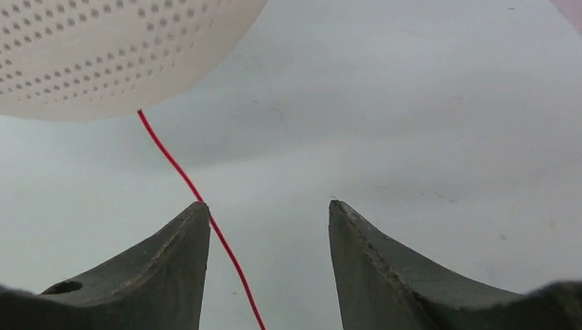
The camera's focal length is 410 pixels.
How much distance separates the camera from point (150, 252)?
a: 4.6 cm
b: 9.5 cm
b
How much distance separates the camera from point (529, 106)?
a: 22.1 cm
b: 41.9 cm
b
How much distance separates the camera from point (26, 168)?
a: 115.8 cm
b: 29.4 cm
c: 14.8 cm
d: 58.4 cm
b
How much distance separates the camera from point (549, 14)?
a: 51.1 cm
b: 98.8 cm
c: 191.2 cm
a
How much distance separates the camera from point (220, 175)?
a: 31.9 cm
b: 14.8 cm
a
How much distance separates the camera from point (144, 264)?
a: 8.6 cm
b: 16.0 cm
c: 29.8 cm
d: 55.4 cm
a
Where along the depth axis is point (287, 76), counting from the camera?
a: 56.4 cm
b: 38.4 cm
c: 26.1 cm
b
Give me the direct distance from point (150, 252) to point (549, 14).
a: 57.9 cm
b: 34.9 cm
a
